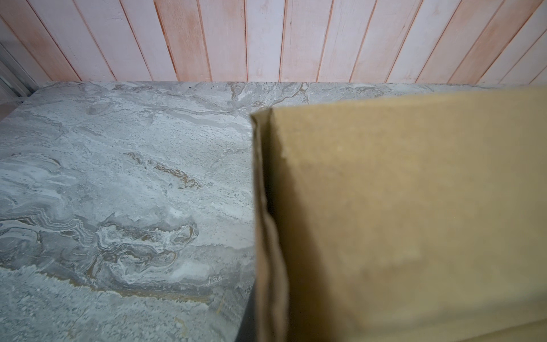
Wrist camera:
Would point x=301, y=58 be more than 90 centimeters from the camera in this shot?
No
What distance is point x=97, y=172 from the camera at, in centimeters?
24.5 centimeters
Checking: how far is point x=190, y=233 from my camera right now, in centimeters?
20.4 centimeters
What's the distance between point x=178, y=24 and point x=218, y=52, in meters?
0.071 meters
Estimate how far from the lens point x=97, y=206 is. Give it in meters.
0.218 meters
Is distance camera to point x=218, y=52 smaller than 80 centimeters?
Yes
